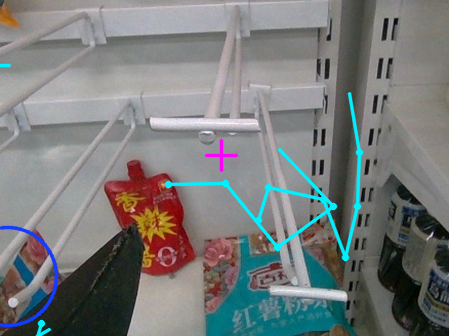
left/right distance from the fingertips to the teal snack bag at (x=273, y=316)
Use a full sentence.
Lining my fingers up with the teal snack bag at (x=273, y=316) takes a sideways move of 0.008 meters to the left.
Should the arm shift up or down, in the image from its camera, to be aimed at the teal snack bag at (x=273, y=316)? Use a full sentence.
In the wrist camera frame, the gripper points at the teal snack bag at (x=273, y=316) by going down.
